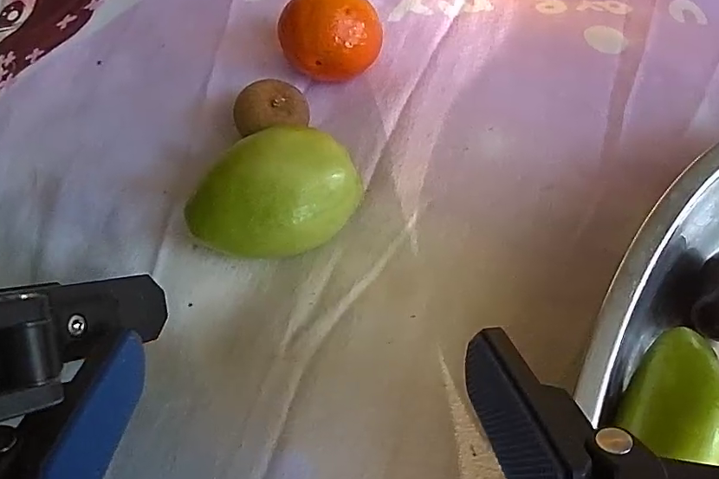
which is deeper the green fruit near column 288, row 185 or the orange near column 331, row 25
The orange
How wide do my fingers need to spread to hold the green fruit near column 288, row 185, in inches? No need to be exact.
2 inches
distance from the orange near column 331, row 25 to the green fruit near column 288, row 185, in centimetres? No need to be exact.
6 centimetres
